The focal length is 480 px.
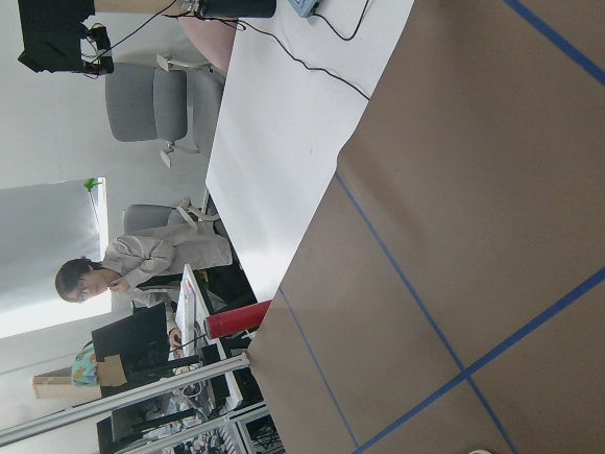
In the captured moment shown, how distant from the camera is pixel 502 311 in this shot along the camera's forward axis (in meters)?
0.613

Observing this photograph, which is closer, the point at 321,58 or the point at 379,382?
the point at 379,382

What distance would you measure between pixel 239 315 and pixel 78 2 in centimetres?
86.7

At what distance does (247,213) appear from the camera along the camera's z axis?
1534mm

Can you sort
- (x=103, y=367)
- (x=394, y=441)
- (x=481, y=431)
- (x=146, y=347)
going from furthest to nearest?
(x=146, y=347) → (x=103, y=367) → (x=394, y=441) → (x=481, y=431)

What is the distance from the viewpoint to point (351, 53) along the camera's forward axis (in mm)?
948

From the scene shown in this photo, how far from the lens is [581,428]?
547 millimetres

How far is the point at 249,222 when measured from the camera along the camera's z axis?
5.045 feet

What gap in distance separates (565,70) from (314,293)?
26.27 inches

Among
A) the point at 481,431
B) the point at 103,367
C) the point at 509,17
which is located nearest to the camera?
the point at 509,17

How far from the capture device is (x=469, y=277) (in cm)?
64.9

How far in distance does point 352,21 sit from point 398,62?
29.2cm

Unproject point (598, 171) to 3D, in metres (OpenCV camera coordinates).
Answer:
(0.293, -0.055, 0.480)

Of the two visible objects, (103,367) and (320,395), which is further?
(103,367)

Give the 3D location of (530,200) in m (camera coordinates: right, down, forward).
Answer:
(0.259, -0.030, 0.552)

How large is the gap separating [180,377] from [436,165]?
0.994 meters

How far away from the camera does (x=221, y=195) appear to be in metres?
1.713

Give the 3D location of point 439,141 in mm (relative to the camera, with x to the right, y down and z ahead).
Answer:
(185, -115, 651)

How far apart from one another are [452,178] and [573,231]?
0.171 metres

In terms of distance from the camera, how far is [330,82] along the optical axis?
1029mm

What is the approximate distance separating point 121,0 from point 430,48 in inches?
30.82

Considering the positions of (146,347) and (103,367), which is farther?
(146,347)

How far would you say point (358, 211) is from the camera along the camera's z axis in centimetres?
84.0
